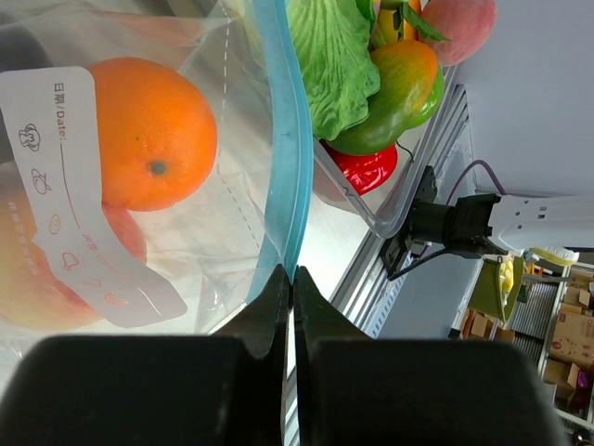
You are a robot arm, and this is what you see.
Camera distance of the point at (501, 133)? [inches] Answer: Approx. 29.8 inches.
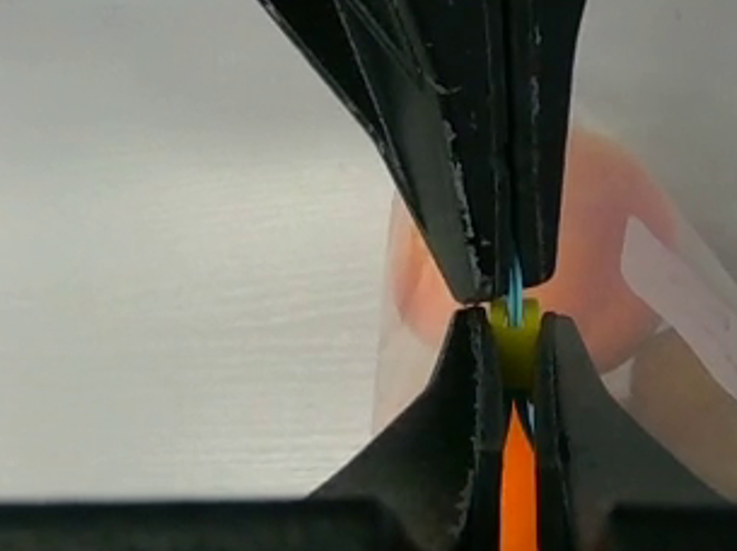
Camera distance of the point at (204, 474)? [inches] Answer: Approx. 14.8 inches.
